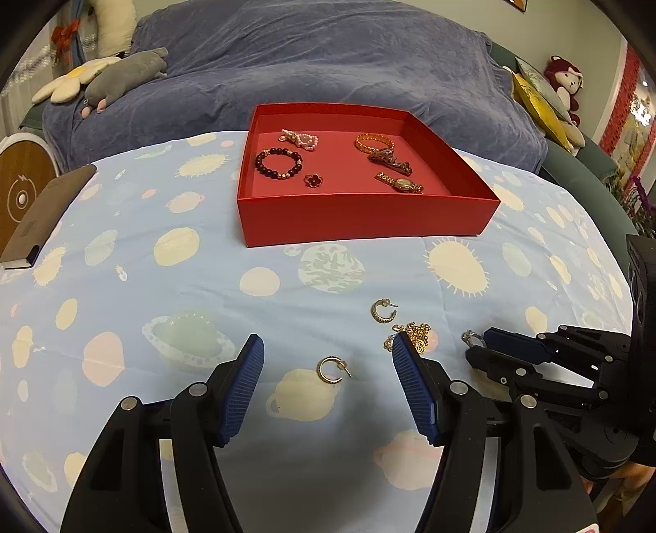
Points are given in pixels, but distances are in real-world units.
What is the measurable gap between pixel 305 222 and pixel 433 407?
0.508 feet

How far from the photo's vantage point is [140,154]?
11.32 inches

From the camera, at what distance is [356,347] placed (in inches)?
6.29

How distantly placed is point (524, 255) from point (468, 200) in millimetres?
126

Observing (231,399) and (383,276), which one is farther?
(383,276)

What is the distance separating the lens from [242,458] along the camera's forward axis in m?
0.110

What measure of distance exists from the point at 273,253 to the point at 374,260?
82 mm

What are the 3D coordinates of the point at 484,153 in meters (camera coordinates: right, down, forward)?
(0.603, -0.477, 0.774)

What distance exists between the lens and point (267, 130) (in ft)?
1.070

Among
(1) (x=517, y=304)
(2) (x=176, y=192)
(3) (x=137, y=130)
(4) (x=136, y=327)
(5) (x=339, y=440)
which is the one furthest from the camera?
(3) (x=137, y=130)

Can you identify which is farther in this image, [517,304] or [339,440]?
[517,304]

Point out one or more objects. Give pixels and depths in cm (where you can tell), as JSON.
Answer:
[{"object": "dark notebook", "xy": [45, 213]}, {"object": "red box", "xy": [361, 217], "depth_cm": 19.6}, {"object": "gold chain necklace", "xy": [414, 334]}, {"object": "blue-covered sofa", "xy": [328, 62], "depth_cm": 77.0}]

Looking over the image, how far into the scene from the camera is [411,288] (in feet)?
0.631

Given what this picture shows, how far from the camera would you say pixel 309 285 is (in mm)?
184

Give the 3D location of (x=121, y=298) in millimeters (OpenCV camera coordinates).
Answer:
(-169, 18, 155)

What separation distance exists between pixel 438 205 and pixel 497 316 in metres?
0.110

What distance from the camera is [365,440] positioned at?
12.4 centimetres

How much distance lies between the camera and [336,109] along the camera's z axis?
1.051 feet
